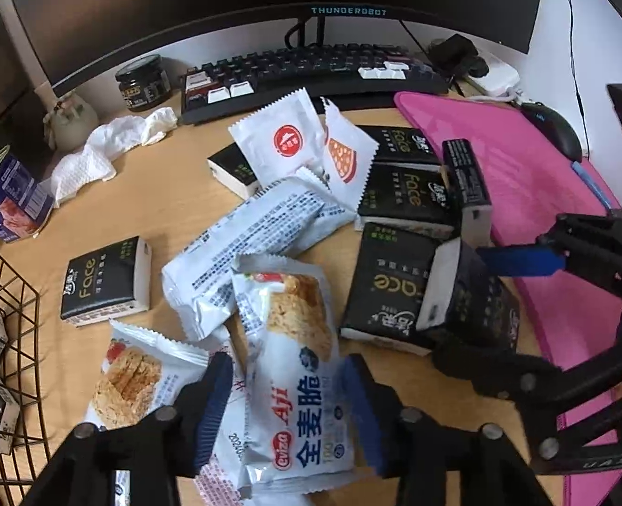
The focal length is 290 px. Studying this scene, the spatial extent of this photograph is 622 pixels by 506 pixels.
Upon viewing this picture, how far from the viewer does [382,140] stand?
0.651ft

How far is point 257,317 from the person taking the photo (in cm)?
11.3

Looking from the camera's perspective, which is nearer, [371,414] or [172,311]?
[371,414]

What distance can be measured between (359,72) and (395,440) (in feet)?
1.076

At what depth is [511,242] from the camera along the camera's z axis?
17.3cm

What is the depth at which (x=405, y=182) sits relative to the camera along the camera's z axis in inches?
6.83

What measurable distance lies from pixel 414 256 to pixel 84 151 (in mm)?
300

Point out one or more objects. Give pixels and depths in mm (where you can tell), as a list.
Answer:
- black wire basket (16,339)
- mouse (556,130)
- keyboard (302,74): 261 mm
- pink mat (536,191)
- top Aji wholewheat packet (299,339): 108 mm

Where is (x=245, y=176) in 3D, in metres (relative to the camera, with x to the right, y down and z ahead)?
(-0.042, -0.050, 0.179)

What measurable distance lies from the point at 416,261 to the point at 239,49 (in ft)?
1.201

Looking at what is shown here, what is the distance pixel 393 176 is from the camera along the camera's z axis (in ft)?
0.578

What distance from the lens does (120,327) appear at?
12.0cm

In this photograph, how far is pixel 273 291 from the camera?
4.61 inches

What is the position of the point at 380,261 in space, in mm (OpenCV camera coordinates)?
(35, 4, 142)

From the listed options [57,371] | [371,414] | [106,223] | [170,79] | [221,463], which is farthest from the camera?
[170,79]

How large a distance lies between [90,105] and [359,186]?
39.2 centimetres

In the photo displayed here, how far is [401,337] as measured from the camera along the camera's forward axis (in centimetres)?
12.1

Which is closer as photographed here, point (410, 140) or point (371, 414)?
point (371, 414)
